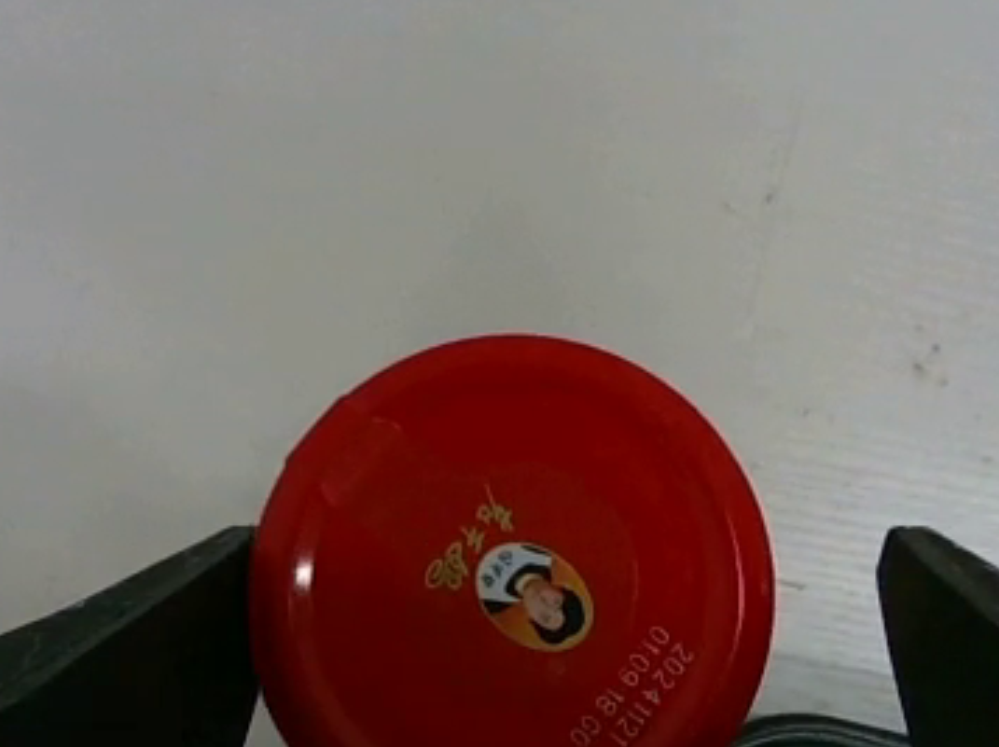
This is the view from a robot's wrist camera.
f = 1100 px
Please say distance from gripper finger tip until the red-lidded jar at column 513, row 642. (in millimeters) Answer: 20
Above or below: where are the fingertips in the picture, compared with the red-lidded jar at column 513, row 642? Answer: above
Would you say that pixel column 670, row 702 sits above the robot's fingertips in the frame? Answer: no
